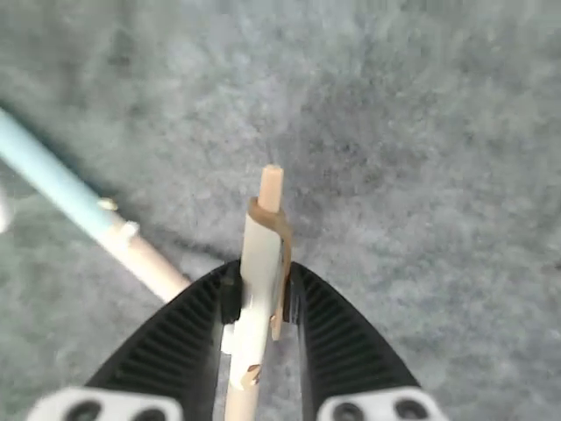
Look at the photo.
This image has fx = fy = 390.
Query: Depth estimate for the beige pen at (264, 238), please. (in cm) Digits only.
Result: 11.9
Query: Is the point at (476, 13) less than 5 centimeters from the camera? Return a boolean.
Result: False
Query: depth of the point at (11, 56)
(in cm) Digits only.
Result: 13.9
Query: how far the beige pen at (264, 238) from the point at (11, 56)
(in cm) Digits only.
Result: 11.2
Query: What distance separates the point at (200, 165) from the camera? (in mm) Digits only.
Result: 150
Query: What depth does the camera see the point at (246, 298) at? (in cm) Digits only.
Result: 12.7
